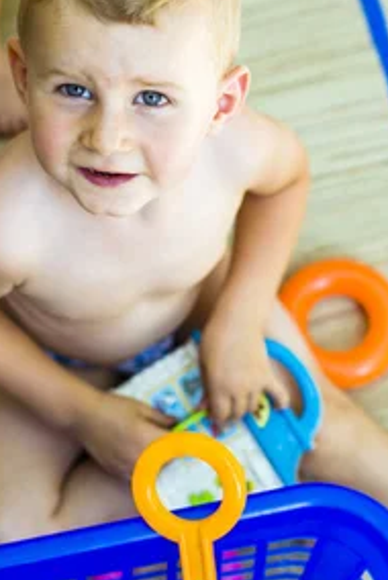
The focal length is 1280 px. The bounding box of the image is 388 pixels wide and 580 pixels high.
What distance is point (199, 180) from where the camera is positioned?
0.89m

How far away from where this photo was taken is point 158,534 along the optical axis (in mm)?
780

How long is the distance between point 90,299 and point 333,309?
0.30 meters

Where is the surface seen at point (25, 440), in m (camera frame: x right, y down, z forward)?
(-0.13, 0.12, 0.99)

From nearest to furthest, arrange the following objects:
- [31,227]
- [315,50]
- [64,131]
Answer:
[64,131] → [31,227] → [315,50]

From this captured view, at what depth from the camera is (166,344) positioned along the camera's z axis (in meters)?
1.03

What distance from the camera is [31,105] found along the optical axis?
2.37ft

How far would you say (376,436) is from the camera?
103 cm

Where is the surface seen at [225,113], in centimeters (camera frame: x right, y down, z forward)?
(2, -11, 78)

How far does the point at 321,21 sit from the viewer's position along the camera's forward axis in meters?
1.25

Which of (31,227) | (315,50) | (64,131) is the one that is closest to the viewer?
(64,131)

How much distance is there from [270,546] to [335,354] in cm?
28

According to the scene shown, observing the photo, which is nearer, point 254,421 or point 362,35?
point 254,421

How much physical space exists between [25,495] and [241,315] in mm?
214

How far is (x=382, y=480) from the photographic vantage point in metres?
1.02

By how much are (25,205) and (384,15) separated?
549mm

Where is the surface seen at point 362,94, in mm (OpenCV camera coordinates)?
(161, -186, 1223)

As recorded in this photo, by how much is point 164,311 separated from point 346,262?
227 mm

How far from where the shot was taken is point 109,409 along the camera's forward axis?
945 millimetres

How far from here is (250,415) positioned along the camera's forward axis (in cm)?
97

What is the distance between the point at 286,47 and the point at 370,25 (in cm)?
9

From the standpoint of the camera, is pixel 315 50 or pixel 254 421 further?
pixel 315 50
